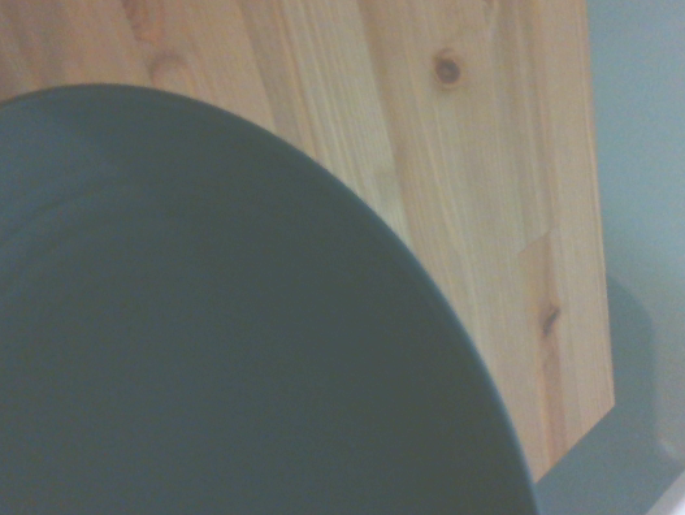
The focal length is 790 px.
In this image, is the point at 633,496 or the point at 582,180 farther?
the point at 633,496

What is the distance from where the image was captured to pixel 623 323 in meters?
0.870

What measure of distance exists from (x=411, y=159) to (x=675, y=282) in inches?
20.46

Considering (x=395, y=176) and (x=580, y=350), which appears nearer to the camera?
(x=395, y=176)

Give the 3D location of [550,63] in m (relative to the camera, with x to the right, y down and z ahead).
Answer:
(0.115, -0.108, 0.431)

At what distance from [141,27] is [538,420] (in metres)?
0.350

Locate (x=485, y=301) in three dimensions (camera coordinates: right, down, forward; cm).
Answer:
(8.0, 2.5, 44.1)

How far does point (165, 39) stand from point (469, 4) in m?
0.163

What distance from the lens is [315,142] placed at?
1.113 ft

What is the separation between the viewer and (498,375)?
0.465m

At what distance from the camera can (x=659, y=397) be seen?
34.26 inches

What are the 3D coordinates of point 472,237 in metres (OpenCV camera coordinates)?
(0.070, -0.011, 0.421)

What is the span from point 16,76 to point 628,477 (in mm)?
880

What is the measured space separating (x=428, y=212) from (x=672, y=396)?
1.914 feet

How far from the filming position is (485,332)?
44.7 cm

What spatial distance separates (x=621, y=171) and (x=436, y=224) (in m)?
0.462

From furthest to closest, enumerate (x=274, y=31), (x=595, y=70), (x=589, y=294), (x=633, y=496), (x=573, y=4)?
(x=633, y=496)
(x=595, y=70)
(x=589, y=294)
(x=573, y=4)
(x=274, y=31)

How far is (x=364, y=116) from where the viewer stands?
35.4 centimetres

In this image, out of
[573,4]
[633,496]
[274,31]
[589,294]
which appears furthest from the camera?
[633,496]

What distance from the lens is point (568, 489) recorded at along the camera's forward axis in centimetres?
100.5

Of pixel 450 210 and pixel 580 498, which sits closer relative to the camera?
pixel 450 210

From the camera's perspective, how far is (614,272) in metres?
0.852

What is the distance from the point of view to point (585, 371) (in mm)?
527
